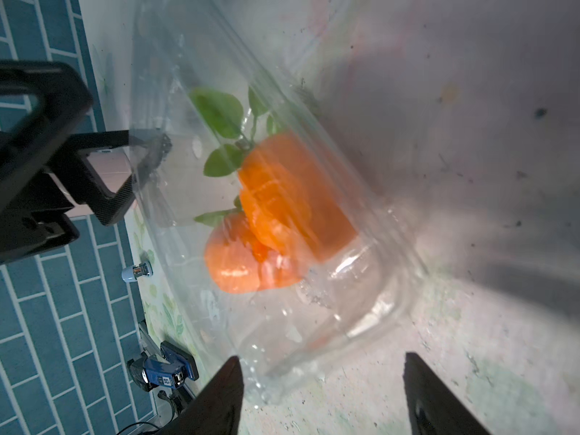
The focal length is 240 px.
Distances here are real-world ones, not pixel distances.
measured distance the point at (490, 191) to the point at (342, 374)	149 millimeters
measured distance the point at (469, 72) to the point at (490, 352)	115 millimeters
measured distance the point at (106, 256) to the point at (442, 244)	682 millimeters
